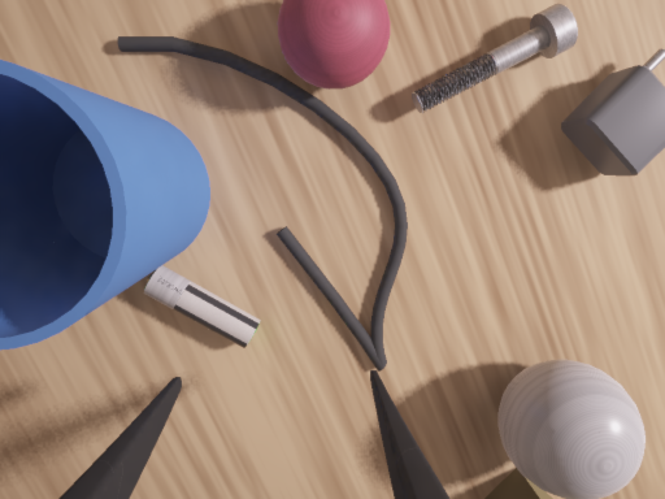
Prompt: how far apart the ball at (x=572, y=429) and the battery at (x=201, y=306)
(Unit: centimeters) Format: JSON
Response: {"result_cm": 15.5}

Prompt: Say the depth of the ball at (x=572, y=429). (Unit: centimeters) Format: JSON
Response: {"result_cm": 18.4}

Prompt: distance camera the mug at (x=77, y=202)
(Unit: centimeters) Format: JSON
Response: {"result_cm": 20.7}

